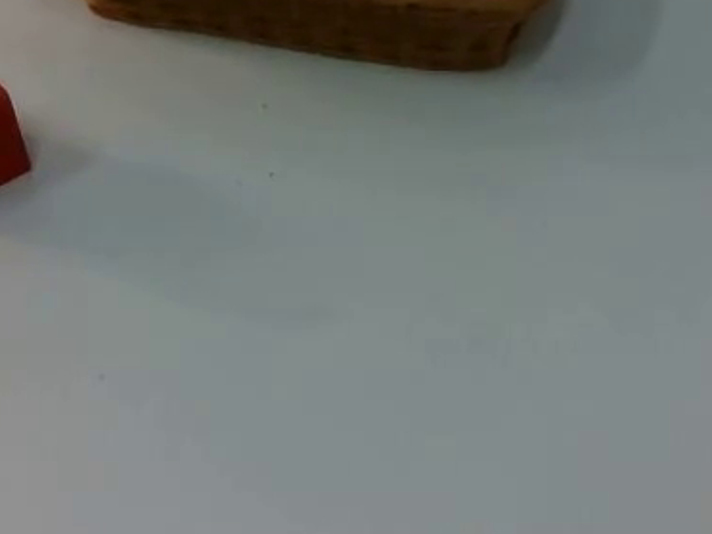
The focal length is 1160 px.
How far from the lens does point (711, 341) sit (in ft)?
1.625

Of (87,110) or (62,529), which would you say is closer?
(62,529)

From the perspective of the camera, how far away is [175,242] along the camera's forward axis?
541mm

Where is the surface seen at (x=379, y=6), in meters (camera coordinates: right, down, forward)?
(0.012, -0.128, 0.581)

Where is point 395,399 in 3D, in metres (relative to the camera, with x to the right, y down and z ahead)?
(0.016, 0.055, 0.478)

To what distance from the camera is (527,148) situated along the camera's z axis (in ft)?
1.906

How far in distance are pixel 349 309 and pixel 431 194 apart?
8.2 centimetres

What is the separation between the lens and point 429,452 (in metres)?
0.459

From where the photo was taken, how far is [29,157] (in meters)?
0.583

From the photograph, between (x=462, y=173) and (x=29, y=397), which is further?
(x=462, y=173)

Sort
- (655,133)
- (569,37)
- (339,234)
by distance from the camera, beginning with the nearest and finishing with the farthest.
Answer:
(339,234), (655,133), (569,37)

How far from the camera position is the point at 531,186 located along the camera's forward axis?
562 mm

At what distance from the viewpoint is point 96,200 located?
0.562 m

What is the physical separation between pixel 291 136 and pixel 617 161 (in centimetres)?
16.1

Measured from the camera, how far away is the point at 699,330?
1.639 ft

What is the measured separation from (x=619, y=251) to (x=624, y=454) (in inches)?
4.38

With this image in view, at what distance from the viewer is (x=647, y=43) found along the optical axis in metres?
0.636

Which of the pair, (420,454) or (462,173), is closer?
(420,454)

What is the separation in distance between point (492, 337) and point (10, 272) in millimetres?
219

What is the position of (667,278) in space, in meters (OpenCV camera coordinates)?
(0.138, 0.005, 0.520)

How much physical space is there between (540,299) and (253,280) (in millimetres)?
128

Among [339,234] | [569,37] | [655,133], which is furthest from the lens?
[569,37]

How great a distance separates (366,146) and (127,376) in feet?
0.574
